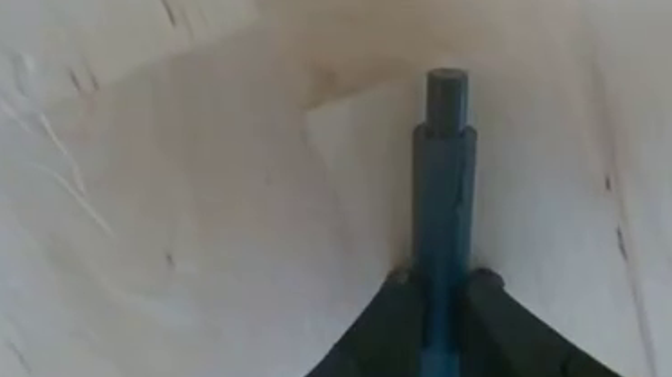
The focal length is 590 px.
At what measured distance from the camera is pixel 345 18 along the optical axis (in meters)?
0.09

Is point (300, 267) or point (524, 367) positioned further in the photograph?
point (300, 267)

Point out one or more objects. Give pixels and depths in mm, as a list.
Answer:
- dark pen (439, 224): 95 mm

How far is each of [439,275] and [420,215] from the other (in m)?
0.01

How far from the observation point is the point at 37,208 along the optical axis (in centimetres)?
10.1

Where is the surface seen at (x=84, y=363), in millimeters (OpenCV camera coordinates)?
(-47, 33, 113)

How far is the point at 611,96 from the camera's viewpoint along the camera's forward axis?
0.09 meters

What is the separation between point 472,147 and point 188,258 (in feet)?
0.17

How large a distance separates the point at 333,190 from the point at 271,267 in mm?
19

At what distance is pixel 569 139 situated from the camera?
9.5 centimetres

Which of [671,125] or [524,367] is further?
[671,125]

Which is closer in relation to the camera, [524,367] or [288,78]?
[524,367]

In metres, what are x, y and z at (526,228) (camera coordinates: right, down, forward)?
(0.034, 0.007, 0.101)

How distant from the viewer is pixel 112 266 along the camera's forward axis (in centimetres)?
10.5

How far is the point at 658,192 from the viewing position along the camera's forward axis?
0.320 feet

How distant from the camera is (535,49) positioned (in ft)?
0.29

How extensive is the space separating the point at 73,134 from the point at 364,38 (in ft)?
0.16

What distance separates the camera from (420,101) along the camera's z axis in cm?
9.3
